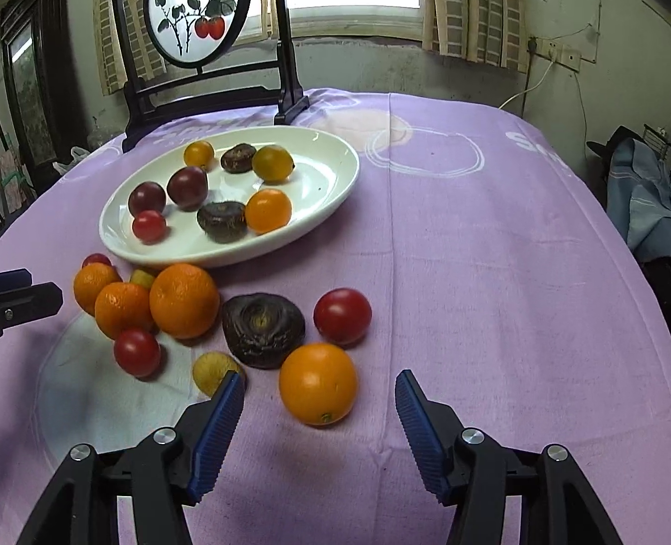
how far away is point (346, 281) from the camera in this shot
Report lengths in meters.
Approx. 0.210 meters
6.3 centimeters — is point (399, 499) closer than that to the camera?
No
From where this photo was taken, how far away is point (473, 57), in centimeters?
Approx. 66.8 centimeters
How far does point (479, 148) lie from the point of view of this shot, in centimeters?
Approx. 35.6 centimeters
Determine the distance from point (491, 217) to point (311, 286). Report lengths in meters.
Approx. 0.175 meters
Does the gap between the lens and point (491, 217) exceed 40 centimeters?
No
